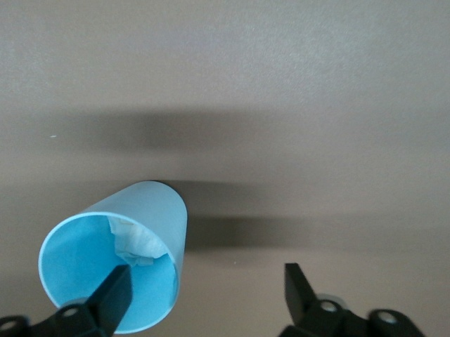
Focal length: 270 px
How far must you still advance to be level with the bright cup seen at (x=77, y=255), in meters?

0.015 m

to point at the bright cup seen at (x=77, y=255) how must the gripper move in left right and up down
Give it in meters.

0.087 m to the left / 0.001 m up

